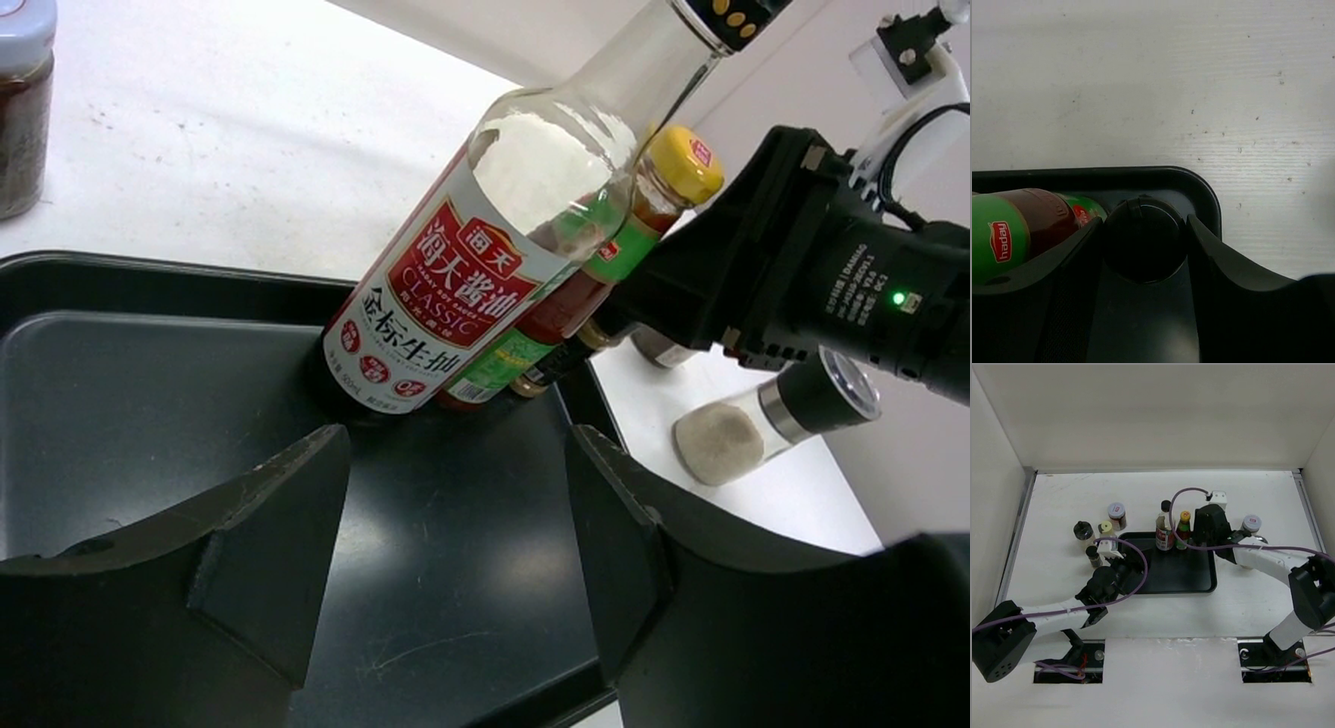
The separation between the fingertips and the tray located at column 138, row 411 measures 16.9 centimetres.
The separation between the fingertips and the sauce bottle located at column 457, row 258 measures 8.7 centimetres.
